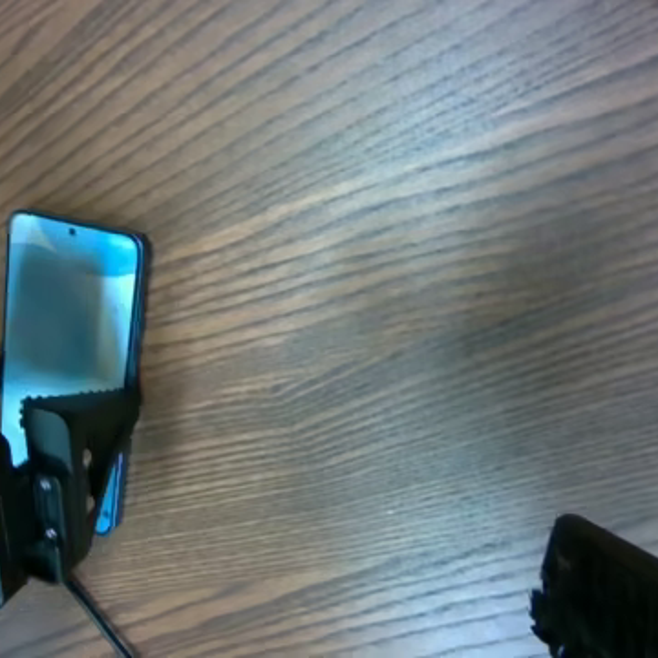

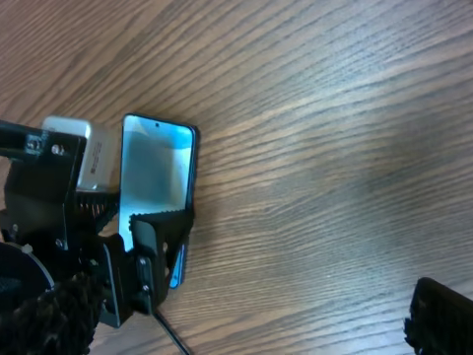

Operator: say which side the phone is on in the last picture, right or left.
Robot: left
